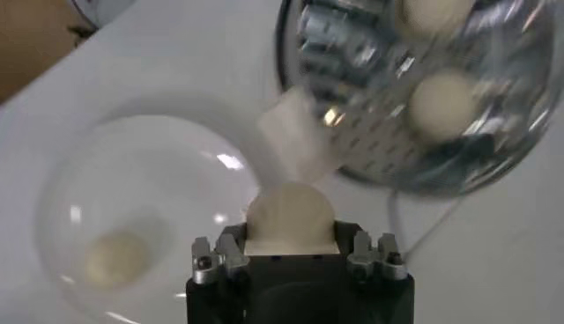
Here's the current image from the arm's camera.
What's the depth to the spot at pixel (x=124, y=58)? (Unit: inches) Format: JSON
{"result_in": 16}
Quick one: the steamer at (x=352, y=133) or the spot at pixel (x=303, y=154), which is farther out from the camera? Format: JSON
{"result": "steamer at (x=352, y=133)"}
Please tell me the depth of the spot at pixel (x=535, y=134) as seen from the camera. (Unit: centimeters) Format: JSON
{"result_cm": 30}
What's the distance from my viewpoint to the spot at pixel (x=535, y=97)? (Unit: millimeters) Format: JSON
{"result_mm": 312}
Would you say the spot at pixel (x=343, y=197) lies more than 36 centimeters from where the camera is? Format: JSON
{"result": true}
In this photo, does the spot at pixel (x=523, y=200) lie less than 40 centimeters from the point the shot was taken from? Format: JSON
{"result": false}
